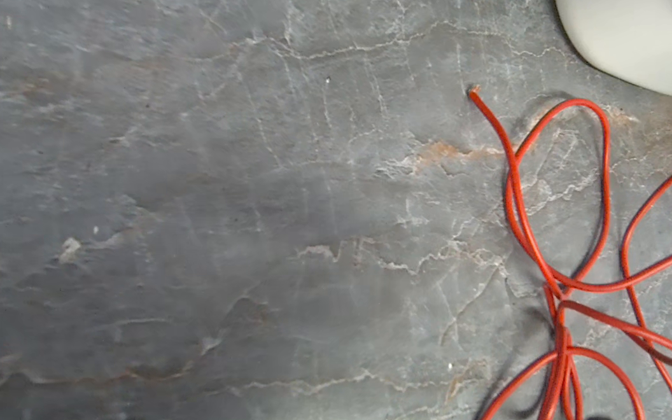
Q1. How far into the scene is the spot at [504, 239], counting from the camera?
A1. 19 cm

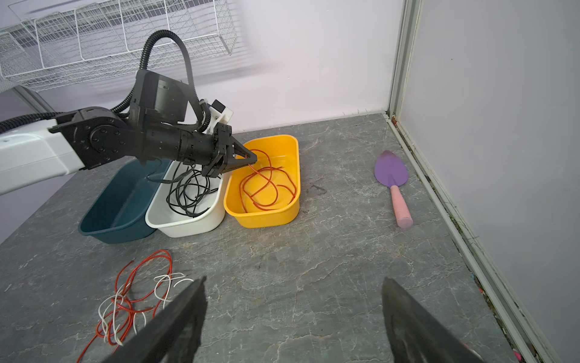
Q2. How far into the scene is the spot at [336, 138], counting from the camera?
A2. 62 cm

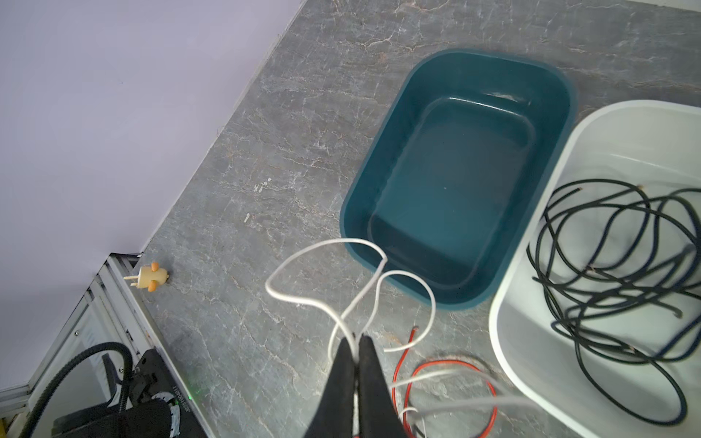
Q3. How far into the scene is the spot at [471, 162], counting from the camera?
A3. 29 cm

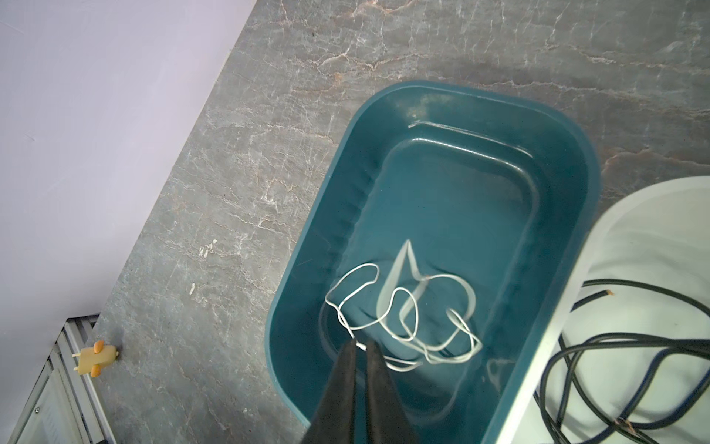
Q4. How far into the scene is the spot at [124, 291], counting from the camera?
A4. 40 cm

